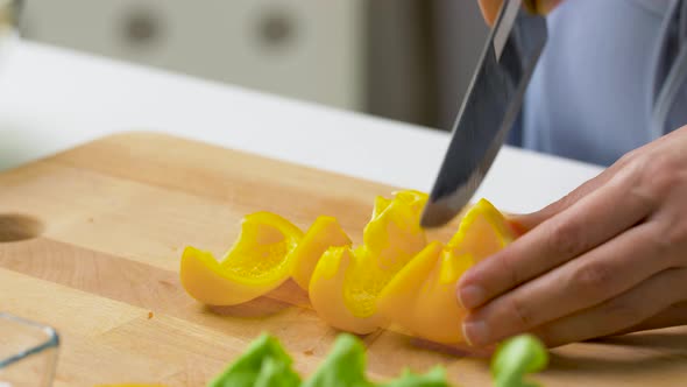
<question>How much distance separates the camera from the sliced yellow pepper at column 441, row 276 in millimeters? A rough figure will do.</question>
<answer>756 mm.</answer>
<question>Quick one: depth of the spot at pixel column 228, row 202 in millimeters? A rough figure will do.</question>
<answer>930 mm.</answer>
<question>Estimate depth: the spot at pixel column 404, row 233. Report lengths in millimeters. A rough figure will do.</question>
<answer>787 mm.</answer>
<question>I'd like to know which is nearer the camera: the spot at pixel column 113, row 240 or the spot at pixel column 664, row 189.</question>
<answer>The spot at pixel column 664, row 189.</answer>
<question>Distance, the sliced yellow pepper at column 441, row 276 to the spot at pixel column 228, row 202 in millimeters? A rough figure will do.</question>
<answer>210 mm.</answer>
